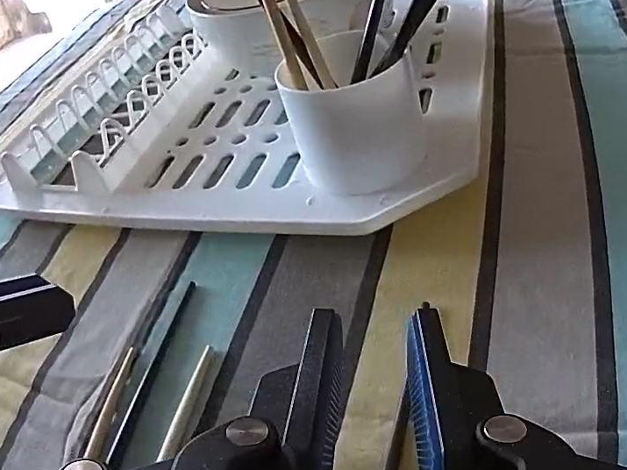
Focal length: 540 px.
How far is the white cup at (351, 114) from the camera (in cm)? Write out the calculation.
Actual size ≈ 6.2 cm
Opposite edges: (292, 132), (417, 94)
Size in the image = √((417 - 292)² + (132 - 94)²) = 131 px
Distance = focal length · actual size / size in the image = 540 · 6.2 / 131 = 25.6 cm
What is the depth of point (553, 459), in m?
0.069
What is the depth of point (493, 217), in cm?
26.1
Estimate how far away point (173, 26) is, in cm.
49.7
